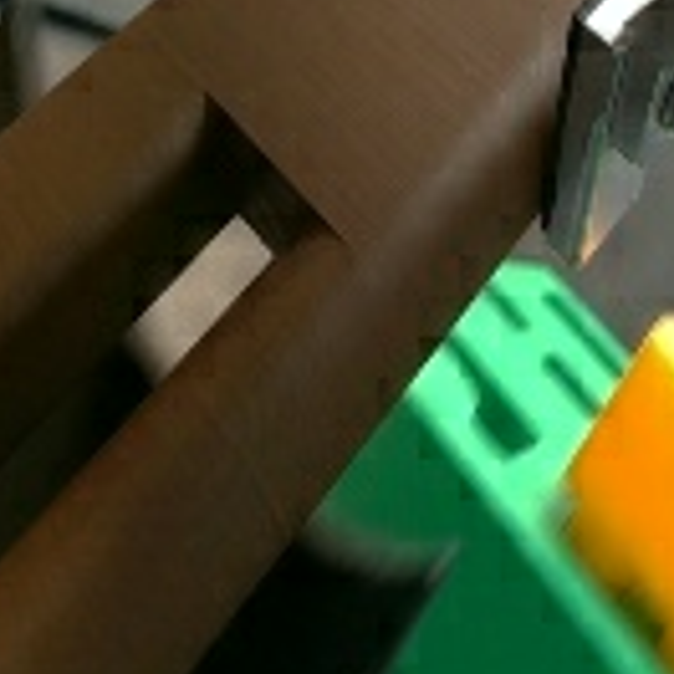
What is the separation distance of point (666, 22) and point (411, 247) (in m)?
0.04

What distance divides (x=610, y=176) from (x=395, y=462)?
12.3cm

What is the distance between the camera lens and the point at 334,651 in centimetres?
12.4

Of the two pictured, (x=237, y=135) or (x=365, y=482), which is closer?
(x=237, y=135)

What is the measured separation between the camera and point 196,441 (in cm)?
9.0

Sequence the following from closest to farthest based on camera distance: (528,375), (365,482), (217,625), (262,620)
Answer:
(217,625)
(262,620)
(365,482)
(528,375)

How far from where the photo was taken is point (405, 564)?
119mm

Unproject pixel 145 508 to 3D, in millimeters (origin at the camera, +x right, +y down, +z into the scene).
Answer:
(-20, 13, 89)

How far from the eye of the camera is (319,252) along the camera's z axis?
96 millimetres

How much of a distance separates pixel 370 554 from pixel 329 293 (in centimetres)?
3.9

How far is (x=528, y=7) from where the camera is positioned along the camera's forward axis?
107 mm

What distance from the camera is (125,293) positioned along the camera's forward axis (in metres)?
0.11

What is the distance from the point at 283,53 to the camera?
10.8 cm

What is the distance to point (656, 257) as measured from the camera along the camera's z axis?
1.648ft

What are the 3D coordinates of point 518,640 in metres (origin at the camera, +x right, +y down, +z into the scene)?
(0.046, 0.057, 0.203)

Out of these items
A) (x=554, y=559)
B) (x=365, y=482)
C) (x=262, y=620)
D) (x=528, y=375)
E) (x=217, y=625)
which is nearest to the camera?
(x=217, y=625)

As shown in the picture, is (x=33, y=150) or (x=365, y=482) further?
(x=365, y=482)

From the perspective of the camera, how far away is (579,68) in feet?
0.32

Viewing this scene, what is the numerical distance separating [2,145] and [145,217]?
0.068ft

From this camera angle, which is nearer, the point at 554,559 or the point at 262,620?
the point at 262,620

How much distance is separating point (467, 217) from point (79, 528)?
5.3 centimetres

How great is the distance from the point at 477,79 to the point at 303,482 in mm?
45

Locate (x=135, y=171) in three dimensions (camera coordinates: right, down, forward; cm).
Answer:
(-2.6, -1.6, 10.3)
